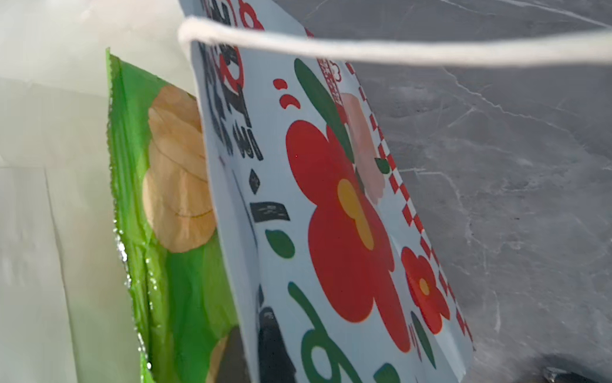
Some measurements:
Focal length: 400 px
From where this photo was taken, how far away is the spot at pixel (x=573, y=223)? around 352 millimeters
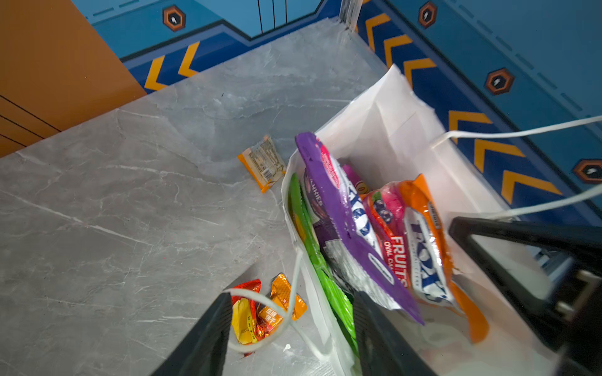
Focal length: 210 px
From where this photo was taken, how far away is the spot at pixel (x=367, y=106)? around 208 millimeters
